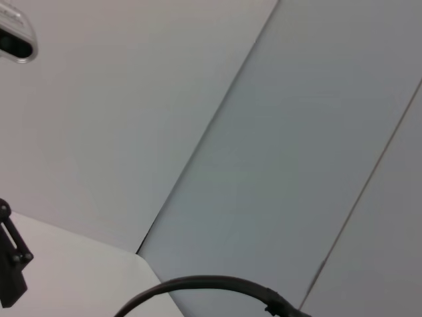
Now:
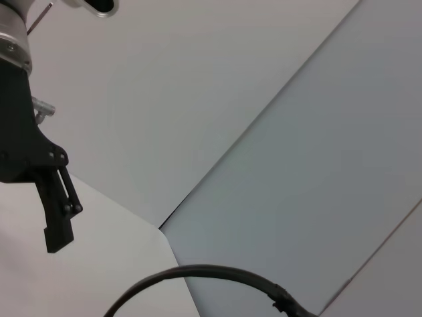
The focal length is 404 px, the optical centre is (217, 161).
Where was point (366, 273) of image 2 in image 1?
[337, 252]
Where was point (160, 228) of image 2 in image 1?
[137, 253]
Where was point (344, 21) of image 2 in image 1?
[273, 19]
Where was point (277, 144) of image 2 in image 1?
[234, 147]
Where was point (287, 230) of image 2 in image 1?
[258, 228]
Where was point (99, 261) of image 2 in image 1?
[81, 298]
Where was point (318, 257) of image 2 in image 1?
[292, 247]
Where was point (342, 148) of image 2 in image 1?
[294, 139]
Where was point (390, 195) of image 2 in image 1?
[345, 175]
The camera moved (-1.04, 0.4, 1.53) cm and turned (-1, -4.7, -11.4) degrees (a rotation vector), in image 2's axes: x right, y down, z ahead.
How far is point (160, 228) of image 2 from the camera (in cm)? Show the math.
Match in image 1: (137, 253)
Lens distortion: small
With the camera's turn undone = (137, 253) rotated by (1, 4.7, 11.4) degrees = (155, 230)
Disparity in x = 155 − 160 = -5 px, too small to triangulate
Estimated depth ≈ 85.1 cm
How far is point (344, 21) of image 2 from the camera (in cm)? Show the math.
Match in image 1: (273, 19)
Lens distortion: small
With the camera's turn undone = (273, 19) rotated by (1, 4.7, 11.4) degrees = (336, 26)
Disparity in x = 336 − 344 = -8 px, too small to triangulate
Estimated depth ≈ 80.2 cm
